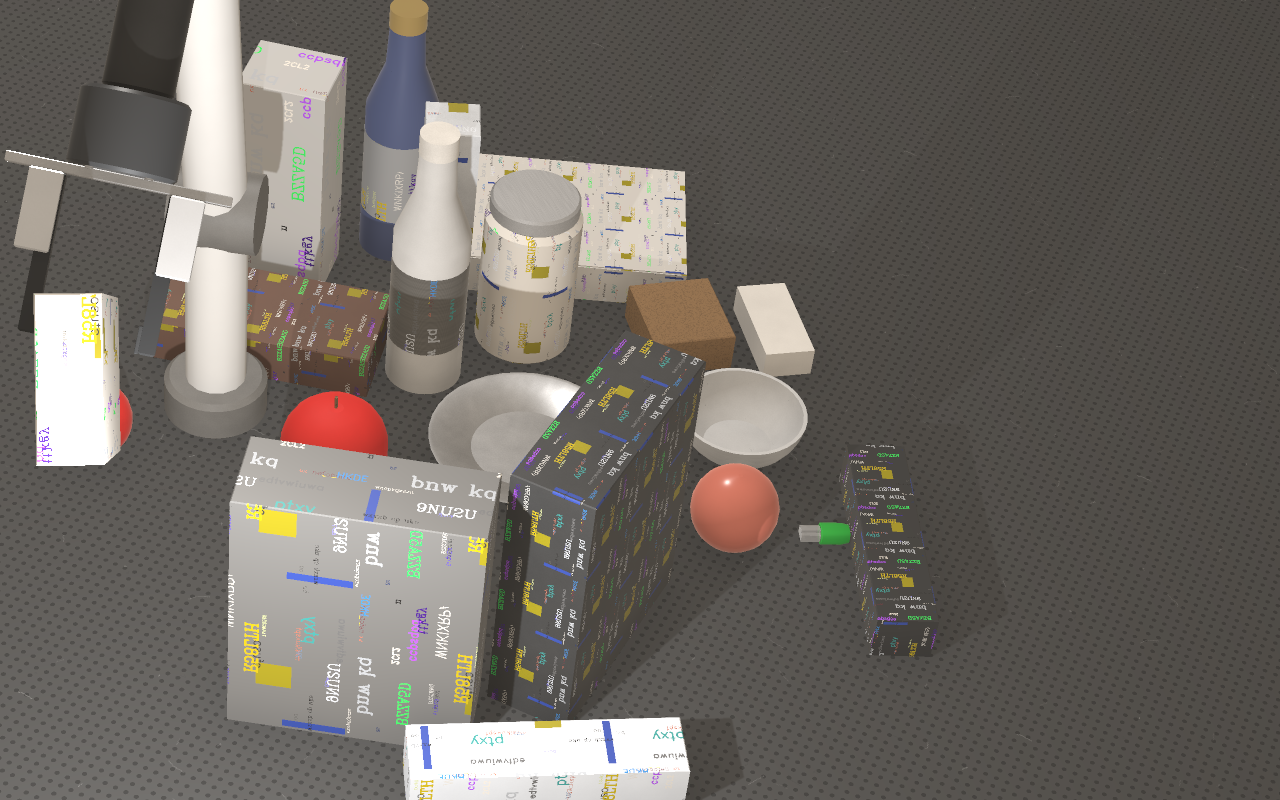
The box located at <357, 590> lies at roughly 175 cm from the camera.
The Euclidean distance from the spot at pixel <770, 729> to the box located at <357, 590> measures 33 cm.
Going straight from the spot at pixel <479, 311> to the spot at pixel <294, 655> covers 44 cm.
